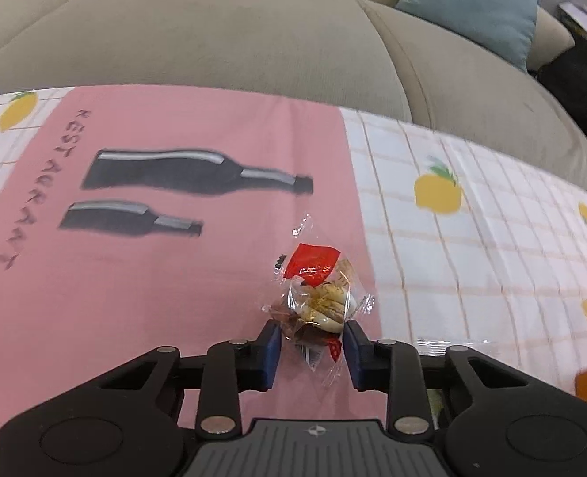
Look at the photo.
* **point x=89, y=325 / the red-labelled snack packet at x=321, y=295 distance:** 0.130 m
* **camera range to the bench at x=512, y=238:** 0.275 m
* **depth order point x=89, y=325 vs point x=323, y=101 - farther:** point x=323, y=101
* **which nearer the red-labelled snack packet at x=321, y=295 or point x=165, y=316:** the red-labelled snack packet at x=321, y=295
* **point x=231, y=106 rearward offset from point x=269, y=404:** 0.135 m
